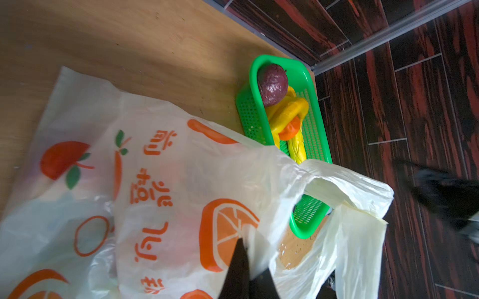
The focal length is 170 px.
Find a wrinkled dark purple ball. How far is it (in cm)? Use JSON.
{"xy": [272, 74], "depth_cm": 31.5}
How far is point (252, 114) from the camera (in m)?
0.349
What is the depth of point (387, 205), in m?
0.155
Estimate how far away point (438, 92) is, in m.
0.516
